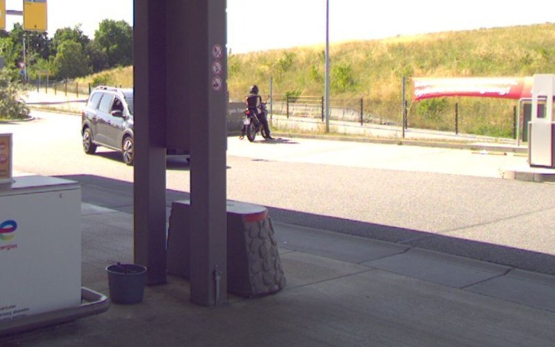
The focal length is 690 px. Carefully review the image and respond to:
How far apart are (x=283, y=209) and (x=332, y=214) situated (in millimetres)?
714

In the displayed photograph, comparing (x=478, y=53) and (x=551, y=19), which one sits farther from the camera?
(x=551, y=19)

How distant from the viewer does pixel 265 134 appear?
75.0 ft

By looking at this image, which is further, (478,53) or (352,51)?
(352,51)

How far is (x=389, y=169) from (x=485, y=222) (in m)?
5.61

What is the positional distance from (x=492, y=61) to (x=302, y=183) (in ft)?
132

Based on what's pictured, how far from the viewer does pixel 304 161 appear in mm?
16272

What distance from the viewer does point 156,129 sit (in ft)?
18.0

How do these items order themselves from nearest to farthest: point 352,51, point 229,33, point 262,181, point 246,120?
1. point 229,33
2. point 262,181
3. point 246,120
4. point 352,51

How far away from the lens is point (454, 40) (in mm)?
56347

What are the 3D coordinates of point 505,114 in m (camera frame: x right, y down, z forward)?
(11.73, -3.14, 40.18)

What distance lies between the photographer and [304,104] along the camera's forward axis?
148 feet

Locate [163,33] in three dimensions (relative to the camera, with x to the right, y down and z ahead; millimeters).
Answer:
(-904, -1076, 5489)

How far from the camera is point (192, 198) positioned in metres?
10.1

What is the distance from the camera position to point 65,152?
56.1ft

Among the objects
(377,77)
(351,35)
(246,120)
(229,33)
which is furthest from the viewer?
(351,35)

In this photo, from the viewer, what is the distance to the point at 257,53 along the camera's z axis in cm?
6288

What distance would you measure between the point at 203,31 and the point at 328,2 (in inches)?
733

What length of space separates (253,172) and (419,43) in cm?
4366

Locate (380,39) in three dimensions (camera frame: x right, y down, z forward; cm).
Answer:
(854, -1105, 6163)

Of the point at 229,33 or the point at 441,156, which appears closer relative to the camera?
the point at 229,33

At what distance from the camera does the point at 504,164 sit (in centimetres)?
1562

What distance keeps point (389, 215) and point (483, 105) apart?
35239 mm
